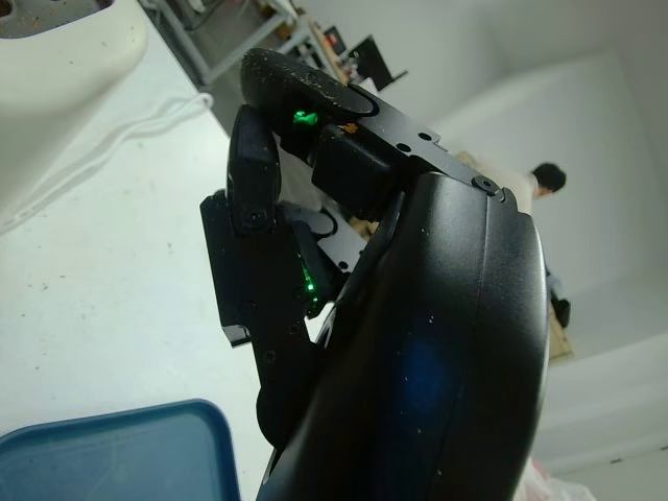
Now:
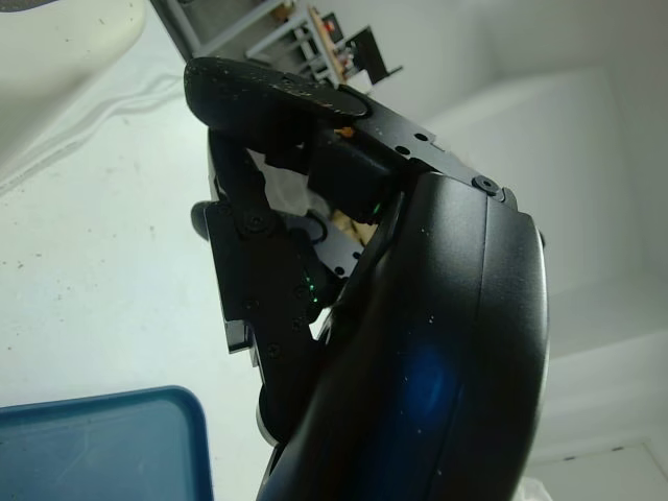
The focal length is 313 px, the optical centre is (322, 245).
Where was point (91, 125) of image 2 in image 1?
[107, 150]
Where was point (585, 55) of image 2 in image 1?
[593, 42]
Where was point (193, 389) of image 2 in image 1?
[217, 402]
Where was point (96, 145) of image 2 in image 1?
[112, 169]
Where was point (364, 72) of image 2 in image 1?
[369, 80]
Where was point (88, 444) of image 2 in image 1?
[115, 459]
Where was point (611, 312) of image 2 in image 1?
[647, 304]
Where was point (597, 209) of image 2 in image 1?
[622, 197]
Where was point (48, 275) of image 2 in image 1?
[72, 295]
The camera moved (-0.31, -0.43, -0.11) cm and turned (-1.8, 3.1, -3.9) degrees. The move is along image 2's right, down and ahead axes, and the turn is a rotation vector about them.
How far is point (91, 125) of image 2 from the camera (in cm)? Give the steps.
In image 1: (107, 150)
Lens distortion: small
With the camera's turn undone = (107, 150) rotated by (1.8, -3.1, 3.9) degrees = (86, 119)
Disparity in y = 119 - 125 = -6 px, too small to triangulate
Estimated depth: about 28.0 cm
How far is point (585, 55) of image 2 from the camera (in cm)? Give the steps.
In image 1: (593, 42)
Lens distortion: too large to triangulate
Estimated depth: about 240.4 cm
